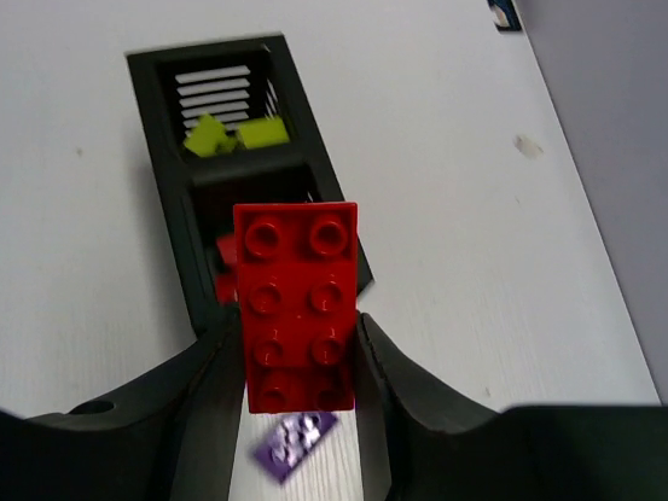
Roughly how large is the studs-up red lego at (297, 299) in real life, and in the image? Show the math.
Real size ~ 6.2 cm
Opposite edges: (295, 204), (300, 410)
Apparent size = sqrt((300 - 295)**2 + (410 - 204)**2) = 206 px
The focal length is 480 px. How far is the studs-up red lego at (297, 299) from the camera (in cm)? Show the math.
Distance from the camera = focal length * real size / apparent size = 480 * 6.2 / 206 = 14.4 cm
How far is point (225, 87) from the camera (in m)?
0.344
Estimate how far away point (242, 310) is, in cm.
13.3
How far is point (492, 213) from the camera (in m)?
0.466
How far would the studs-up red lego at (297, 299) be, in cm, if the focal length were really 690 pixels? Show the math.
Distance from the camera = focal length * real size / apparent size = 690 * 6.2 / 206 = 20.8 cm
